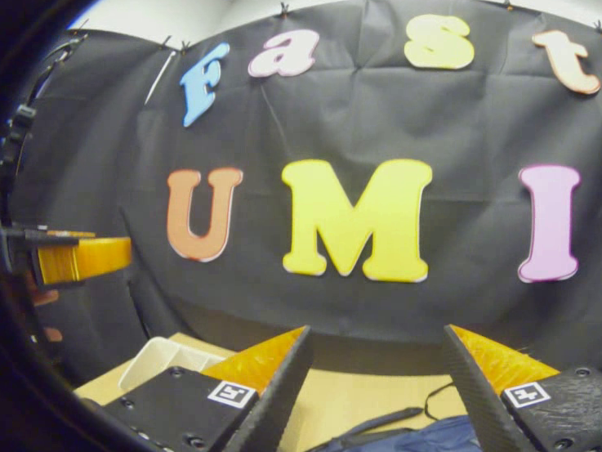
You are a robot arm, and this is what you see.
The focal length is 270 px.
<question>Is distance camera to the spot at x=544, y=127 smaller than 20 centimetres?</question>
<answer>no</answer>
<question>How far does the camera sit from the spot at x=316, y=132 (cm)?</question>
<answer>63.5</answer>
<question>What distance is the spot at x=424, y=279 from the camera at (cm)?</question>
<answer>53.4</answer>
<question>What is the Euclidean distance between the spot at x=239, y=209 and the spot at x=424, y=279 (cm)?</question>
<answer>51.4</answer>
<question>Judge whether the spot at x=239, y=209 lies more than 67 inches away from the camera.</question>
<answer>no</answer>
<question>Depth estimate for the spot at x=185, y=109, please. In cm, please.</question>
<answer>82.2</answer>
